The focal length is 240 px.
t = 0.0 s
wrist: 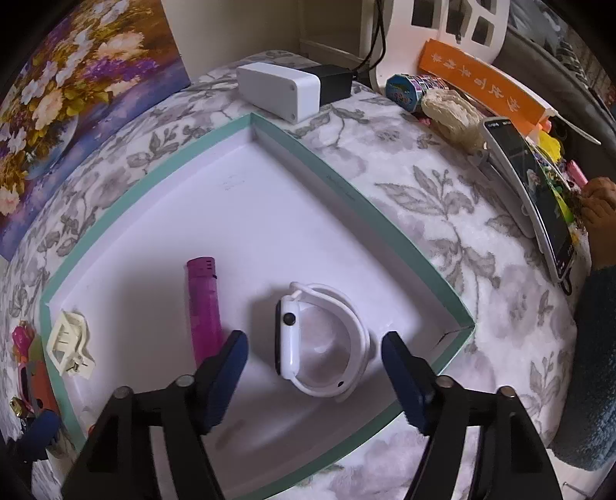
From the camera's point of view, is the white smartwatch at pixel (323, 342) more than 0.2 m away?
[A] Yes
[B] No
B
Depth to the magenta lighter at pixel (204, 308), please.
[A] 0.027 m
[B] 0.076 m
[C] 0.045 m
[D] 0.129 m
D
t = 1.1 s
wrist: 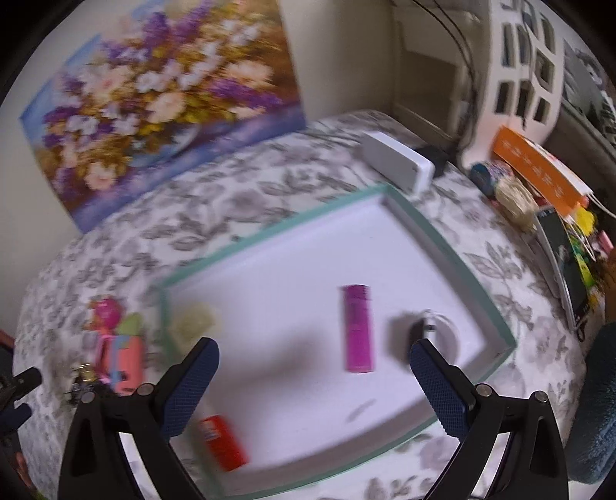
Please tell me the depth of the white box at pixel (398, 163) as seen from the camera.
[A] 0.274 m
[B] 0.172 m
A
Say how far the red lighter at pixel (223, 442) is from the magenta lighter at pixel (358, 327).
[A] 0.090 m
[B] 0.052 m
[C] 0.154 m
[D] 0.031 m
C
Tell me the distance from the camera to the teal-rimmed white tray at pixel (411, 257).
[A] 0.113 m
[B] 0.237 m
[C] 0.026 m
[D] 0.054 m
B
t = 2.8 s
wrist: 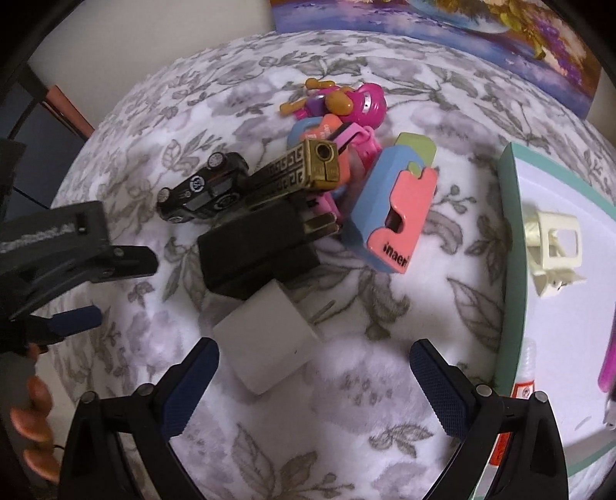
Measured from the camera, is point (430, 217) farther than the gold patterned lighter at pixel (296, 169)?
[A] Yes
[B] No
A
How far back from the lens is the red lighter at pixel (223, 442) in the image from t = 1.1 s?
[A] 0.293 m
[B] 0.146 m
B
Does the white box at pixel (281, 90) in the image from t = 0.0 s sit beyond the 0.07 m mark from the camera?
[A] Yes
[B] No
A
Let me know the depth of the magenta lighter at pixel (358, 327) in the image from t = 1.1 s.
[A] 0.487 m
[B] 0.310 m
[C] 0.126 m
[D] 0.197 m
D
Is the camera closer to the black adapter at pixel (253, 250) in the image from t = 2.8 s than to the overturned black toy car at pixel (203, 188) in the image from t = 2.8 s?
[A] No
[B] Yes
B
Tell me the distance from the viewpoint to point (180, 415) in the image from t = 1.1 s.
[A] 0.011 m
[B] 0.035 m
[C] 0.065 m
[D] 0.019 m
C
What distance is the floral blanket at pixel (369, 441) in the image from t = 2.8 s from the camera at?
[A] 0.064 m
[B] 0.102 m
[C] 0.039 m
B
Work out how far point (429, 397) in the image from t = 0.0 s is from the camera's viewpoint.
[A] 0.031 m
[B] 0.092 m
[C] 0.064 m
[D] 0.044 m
C
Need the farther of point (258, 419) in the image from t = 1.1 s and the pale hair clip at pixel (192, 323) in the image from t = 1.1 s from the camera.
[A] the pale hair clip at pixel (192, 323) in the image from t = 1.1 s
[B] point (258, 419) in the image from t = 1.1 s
A
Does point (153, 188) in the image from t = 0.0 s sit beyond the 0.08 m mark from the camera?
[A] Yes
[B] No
A
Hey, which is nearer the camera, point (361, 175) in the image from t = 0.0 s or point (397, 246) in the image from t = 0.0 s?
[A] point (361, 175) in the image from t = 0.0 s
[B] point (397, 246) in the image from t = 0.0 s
B
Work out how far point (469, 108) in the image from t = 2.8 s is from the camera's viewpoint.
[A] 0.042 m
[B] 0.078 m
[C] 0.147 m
C
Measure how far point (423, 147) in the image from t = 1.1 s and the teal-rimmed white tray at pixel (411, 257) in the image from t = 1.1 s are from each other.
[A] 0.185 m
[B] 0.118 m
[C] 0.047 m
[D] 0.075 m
A
